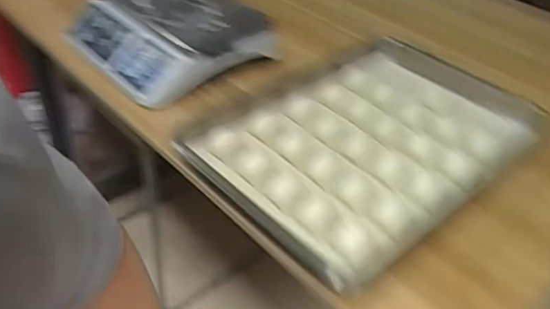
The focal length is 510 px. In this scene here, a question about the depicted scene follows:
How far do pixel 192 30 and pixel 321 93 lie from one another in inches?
11.17

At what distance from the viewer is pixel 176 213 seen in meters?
1.746

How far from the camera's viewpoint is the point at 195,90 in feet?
3.275

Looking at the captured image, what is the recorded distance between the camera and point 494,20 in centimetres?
142.0

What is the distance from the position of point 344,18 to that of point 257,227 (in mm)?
989

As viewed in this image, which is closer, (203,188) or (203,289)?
(203,188)

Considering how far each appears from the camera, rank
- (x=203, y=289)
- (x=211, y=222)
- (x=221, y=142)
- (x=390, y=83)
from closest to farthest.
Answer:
1. (x=221, y=142)
2. (x=390, y=83)
3. (x=203, y=289)
4. (x=211, y=222)

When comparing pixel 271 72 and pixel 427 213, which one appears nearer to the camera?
pixel 427 213

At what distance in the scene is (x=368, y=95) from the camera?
103.0cm

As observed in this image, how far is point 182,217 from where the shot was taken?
1.747 meters

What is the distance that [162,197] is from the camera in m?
1.700

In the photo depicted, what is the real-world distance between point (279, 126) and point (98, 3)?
502 millimetres

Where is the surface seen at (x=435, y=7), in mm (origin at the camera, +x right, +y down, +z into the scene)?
(453, -416, 1453)

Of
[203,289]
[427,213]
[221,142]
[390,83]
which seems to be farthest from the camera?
[203,289]

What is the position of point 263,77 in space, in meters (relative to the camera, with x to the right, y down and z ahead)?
(-0.023, -0.161, 1.062)

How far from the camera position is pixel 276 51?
3.572 ft

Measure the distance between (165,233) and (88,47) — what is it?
0.682 metres

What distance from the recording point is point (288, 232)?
2.208ft

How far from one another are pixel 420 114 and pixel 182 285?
3.008 ft

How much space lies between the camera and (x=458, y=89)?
1.038 metres

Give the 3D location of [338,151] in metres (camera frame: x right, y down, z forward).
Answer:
(0.108, -0.005, 0.866)

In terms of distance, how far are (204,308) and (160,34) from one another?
82.5 centimetres
